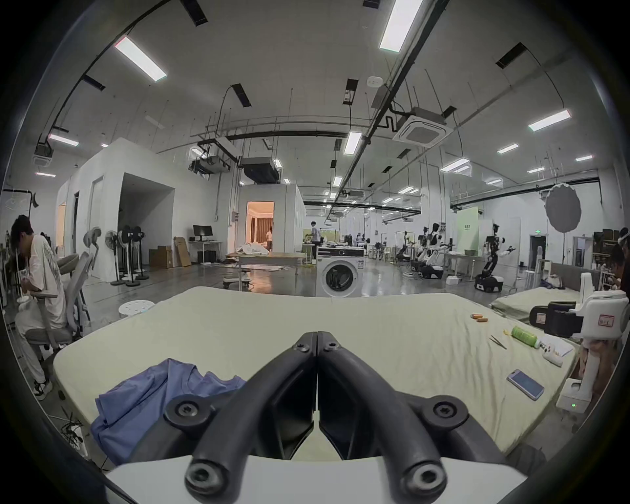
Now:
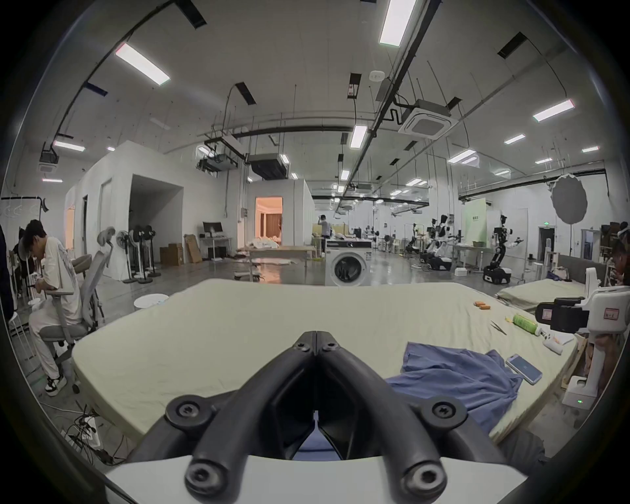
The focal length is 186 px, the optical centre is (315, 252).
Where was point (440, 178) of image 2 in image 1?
[432, 186]
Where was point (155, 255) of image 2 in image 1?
[144, 257]
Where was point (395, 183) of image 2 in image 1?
[387, 190]
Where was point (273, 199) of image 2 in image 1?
[264, 204]
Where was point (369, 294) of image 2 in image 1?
[366, 304]
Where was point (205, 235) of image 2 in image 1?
[195, 238]
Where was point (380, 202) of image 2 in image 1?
[371, 209]
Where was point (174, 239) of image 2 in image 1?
[163, 241]
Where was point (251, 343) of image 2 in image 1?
[239, 362]
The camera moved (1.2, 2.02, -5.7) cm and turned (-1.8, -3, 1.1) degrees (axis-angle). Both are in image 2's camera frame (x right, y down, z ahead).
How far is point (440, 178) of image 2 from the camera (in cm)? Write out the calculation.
Match in image 1: (432, 186)
Lens distortion: too large to triangulate
Depth by eye ≈ 597.5 cm
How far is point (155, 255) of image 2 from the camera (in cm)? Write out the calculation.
Match in image 1: (144, 257)
Lens distortion: too large to triangulate
Depth by eye ≈ 464.8 cm
